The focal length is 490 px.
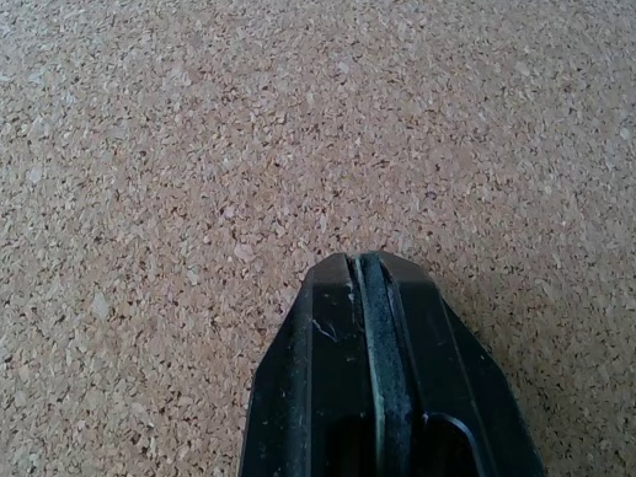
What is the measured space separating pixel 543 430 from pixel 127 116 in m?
0.120

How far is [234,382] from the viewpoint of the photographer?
0.327ft

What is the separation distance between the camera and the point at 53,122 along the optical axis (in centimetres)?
12.3

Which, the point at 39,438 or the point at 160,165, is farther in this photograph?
the point at 160,165

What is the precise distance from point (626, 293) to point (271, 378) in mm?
84

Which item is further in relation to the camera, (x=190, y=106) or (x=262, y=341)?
(x=190, y=106)

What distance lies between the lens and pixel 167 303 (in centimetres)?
10.6

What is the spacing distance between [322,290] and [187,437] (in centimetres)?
4.3

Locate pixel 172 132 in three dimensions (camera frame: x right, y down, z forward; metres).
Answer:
(-0.037, -0.027, 0.122)

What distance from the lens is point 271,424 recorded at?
0.201 feet

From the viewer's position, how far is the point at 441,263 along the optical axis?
0.359ft

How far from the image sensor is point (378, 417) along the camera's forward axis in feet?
0.201

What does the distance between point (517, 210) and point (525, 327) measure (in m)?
0.028

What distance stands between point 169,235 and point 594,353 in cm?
9.7

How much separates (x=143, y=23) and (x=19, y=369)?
9.6 cm

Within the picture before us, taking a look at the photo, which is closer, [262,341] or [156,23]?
[262,341]

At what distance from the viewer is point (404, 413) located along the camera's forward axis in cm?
6.1

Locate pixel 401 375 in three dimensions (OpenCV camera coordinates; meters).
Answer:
(0.011, 0.018, 0.064)

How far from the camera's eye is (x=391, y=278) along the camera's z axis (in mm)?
84

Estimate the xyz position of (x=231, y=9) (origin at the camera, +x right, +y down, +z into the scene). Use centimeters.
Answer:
(-2.5, -6.6, 13.7)

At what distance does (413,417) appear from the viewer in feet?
0.198
